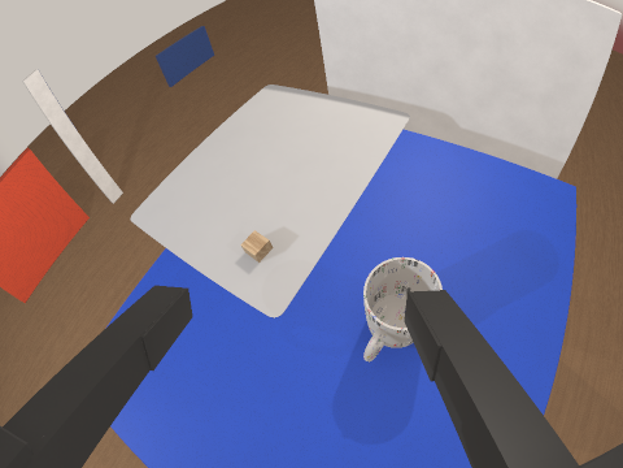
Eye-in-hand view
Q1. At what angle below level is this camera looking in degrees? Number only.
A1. 55

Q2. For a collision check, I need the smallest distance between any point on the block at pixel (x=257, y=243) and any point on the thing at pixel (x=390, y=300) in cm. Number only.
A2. 17

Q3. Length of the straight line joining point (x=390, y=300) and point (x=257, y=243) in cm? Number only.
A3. 20

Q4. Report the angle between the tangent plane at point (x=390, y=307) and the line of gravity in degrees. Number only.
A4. 90

